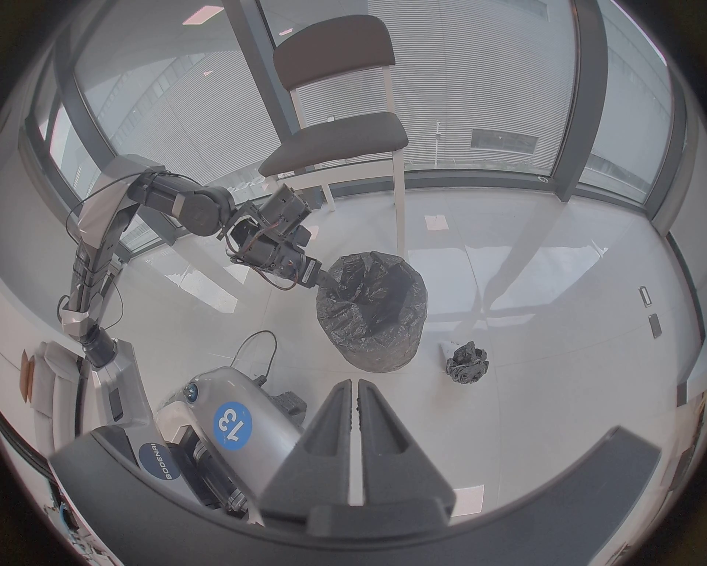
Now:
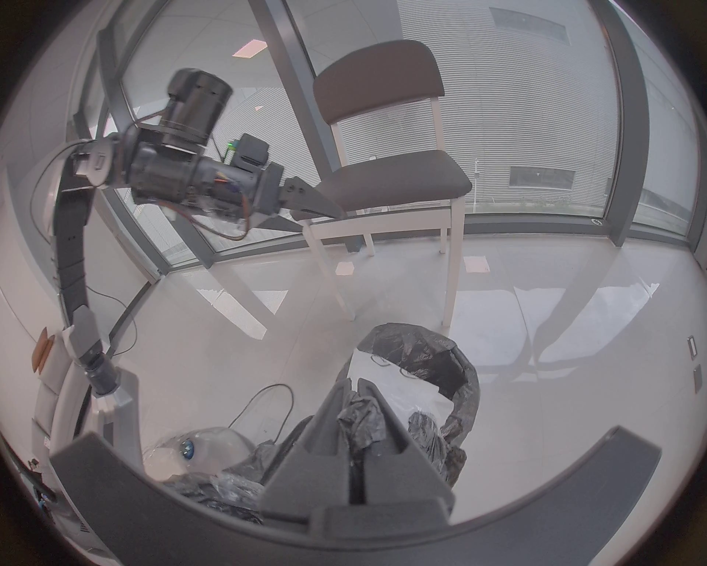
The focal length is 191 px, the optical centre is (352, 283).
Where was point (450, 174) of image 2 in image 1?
[393, 131]
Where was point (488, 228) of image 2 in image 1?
[437, 182]
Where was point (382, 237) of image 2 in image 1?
[340, 191]
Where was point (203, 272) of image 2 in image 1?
[167, 251]
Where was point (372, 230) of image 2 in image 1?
[328, 181]
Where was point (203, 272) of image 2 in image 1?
[166, 251]
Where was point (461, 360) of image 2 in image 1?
[406, 273]
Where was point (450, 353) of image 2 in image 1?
[397, 268]
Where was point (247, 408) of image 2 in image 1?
[235, 359]
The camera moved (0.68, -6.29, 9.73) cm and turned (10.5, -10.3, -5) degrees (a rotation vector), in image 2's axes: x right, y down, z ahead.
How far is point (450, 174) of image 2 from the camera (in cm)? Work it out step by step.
In image 1: (393, 131)
Lens distortion: too large to triangulate
Depth ≈ 29.6 cm
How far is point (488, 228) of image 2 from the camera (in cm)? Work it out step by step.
In image 1: (437, 182)
Lens distortion: too large to triangulate
Depth ≈ 75.9 cm
